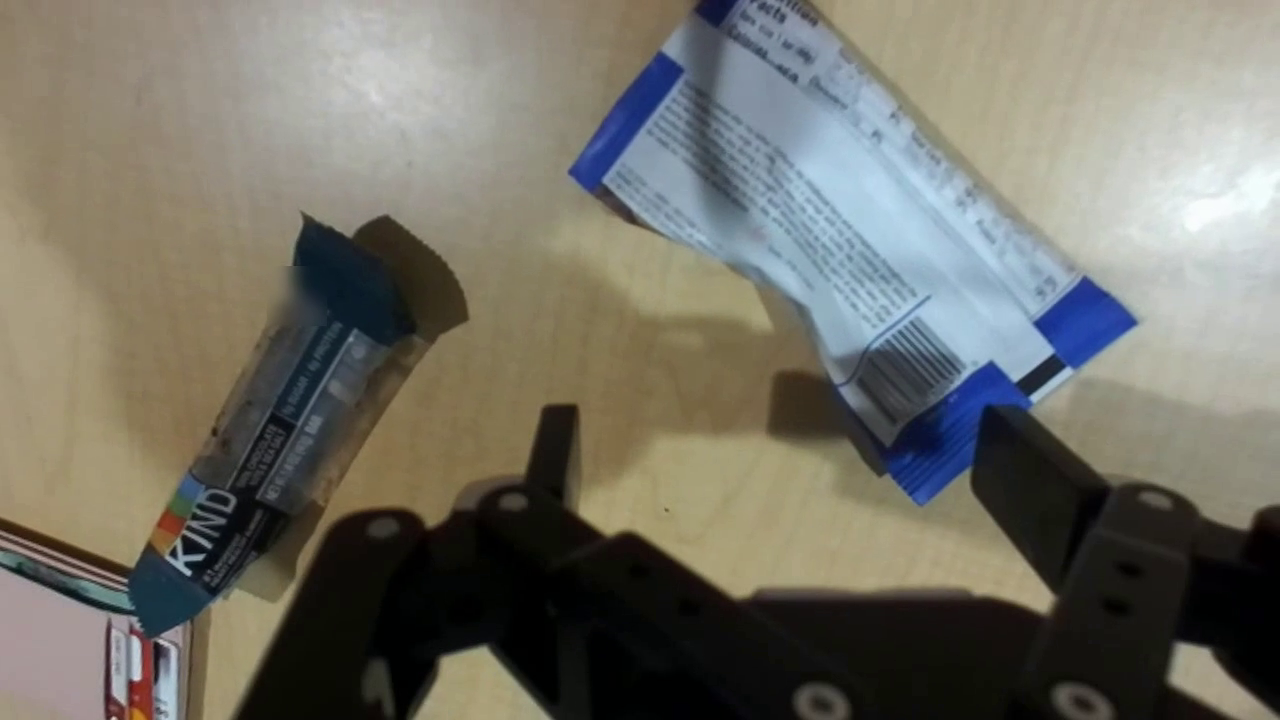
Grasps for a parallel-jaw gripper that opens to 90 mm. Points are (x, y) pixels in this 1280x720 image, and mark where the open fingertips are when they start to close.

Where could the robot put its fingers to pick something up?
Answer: [[221, 383], [353, 481]]

